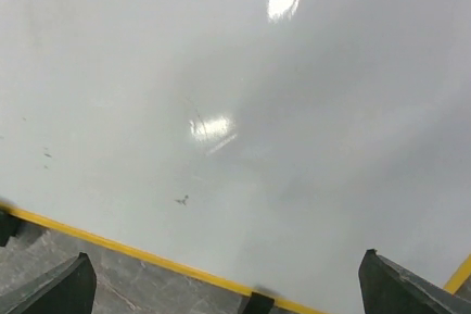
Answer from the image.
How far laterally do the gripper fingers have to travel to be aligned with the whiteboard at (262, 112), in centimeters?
right: 1.4
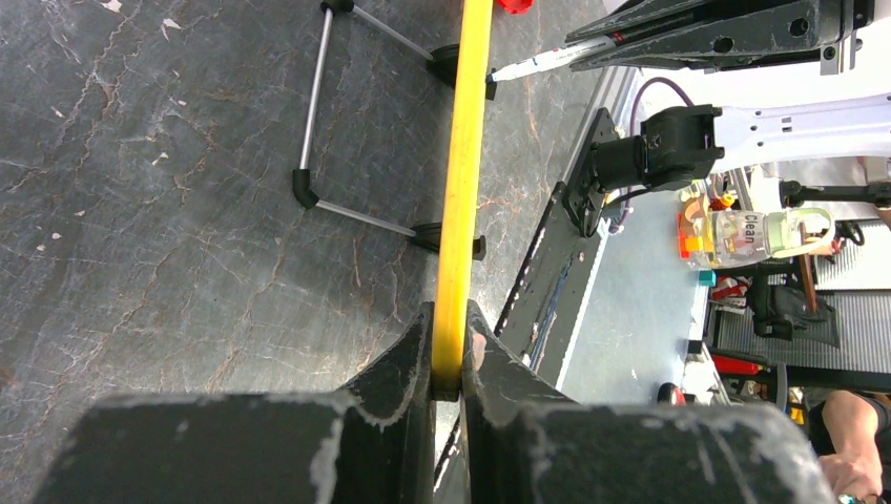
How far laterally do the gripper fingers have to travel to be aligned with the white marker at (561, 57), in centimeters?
right: 6.8
